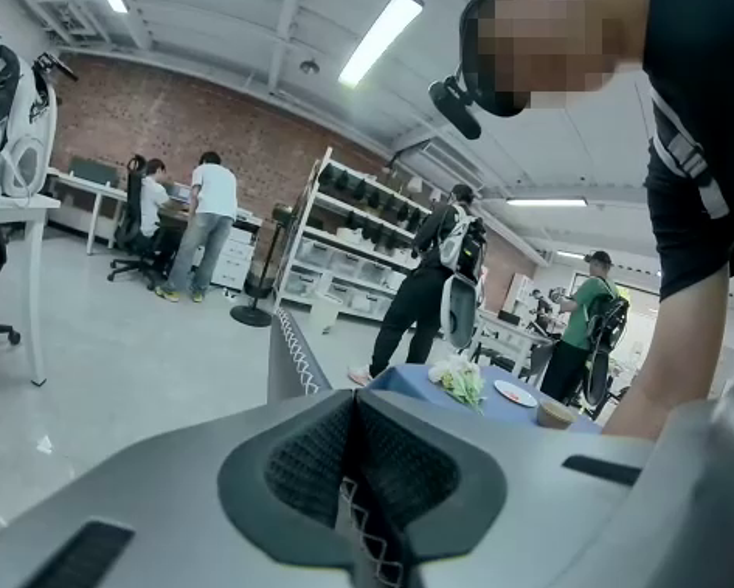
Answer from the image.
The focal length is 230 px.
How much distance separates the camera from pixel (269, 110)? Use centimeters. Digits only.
257.0
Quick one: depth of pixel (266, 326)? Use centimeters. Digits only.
211.0
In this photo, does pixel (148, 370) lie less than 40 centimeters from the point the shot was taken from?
no
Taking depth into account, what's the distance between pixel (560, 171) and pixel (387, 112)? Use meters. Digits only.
2.570
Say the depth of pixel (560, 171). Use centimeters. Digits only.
250.4
